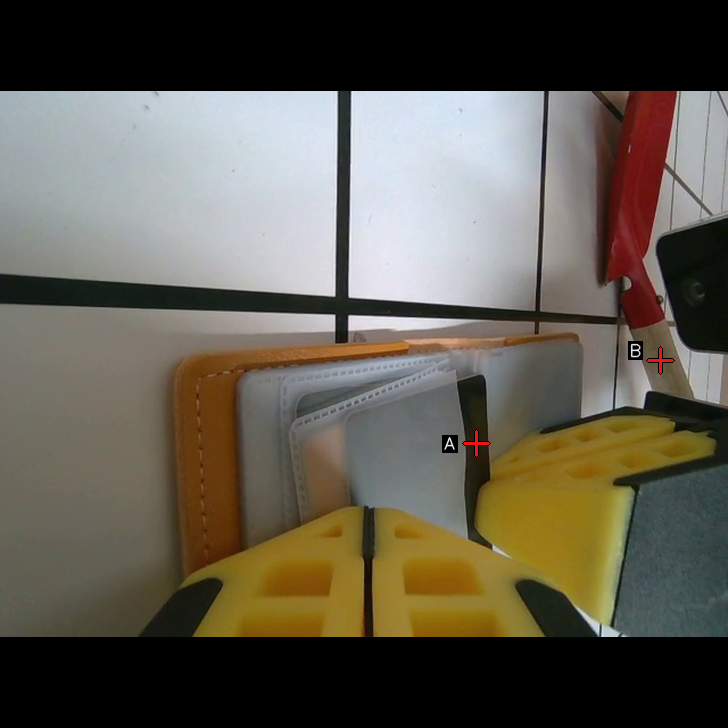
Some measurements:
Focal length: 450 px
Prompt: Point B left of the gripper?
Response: No.

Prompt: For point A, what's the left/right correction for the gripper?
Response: I'd say 1.2 in to the right.

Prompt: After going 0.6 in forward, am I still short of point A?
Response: Yes.

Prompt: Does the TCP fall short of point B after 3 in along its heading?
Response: Yes.

